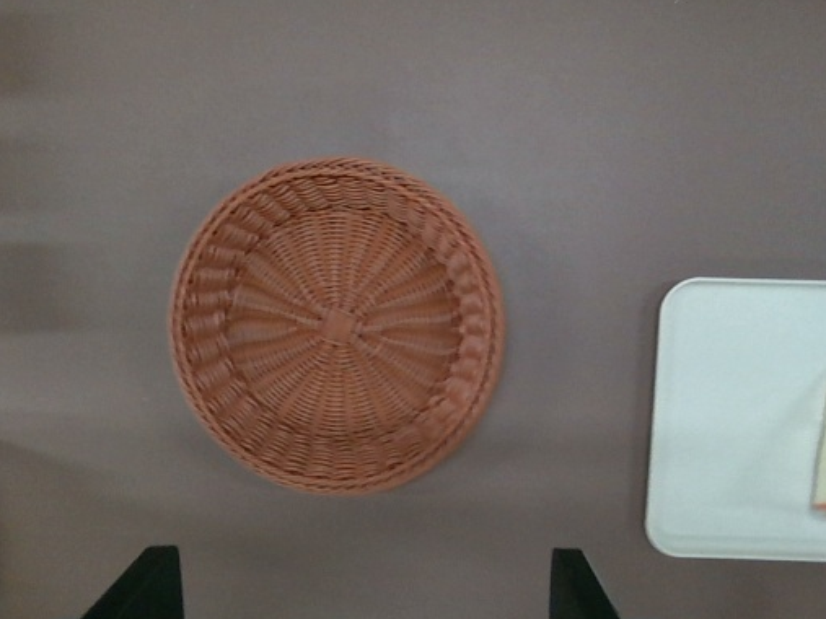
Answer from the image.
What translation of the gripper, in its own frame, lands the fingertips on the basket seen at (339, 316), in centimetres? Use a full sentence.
From the current fingertip position, the basket is reached by moving 5.8 centimeters left, 1.5 centimeters up and 43.2 centimeters forward.

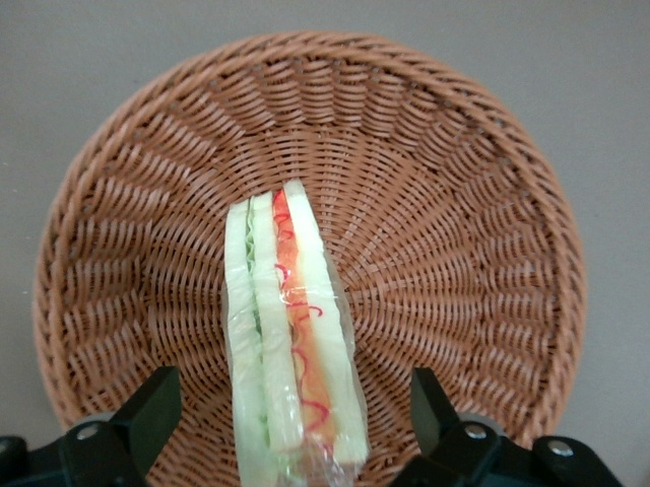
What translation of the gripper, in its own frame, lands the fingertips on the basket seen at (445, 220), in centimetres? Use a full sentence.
From the current fingertip position, the basket is reached by moving 8.7 centimeters right, 5.5 centimeters up and 9.7 centimeters forward.

